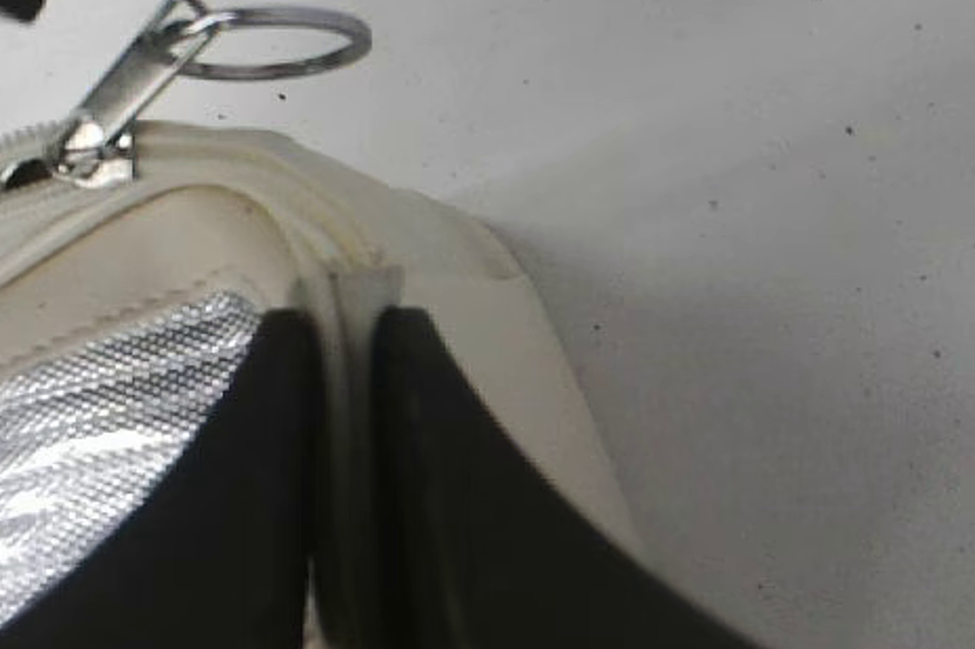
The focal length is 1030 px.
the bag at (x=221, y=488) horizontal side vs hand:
left
